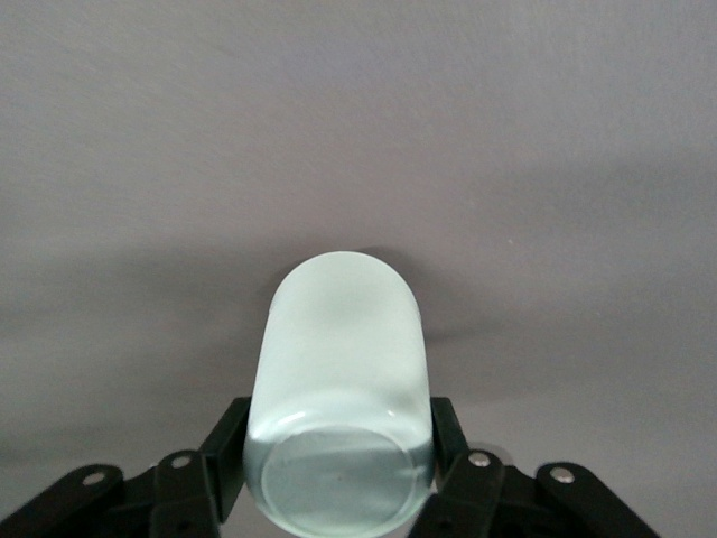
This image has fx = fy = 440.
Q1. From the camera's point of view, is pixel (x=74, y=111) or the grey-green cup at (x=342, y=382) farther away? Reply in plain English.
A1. Pixel (x=74, y=111) is the farther one.

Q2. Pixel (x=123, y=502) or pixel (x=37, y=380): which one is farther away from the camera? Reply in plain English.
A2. The farther one is pixel (x=37, y=380).

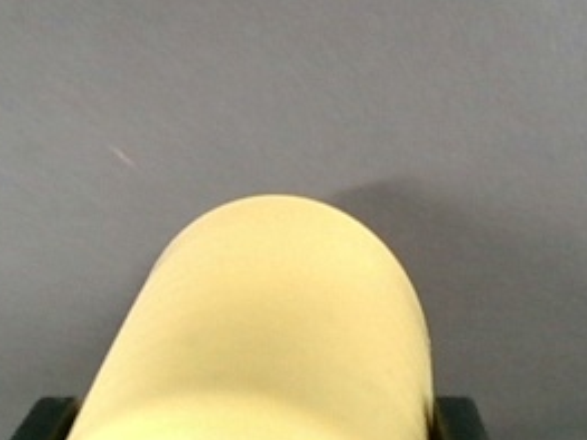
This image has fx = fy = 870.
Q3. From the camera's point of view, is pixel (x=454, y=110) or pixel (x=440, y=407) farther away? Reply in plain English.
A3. Pixel (x=454, y=110) is the farther one.

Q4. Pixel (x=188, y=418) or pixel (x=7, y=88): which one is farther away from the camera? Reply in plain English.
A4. The farther one is pixel (x=7, y=88).

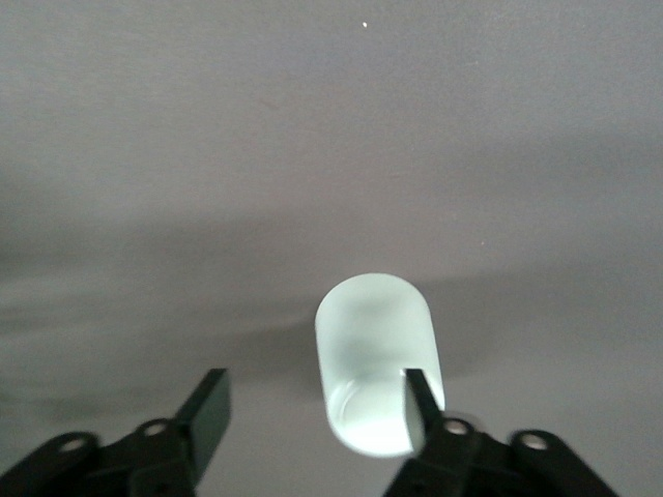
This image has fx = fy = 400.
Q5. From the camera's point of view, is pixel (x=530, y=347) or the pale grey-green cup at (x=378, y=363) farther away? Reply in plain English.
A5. Pixel (x=530, y=347) is the farther one.

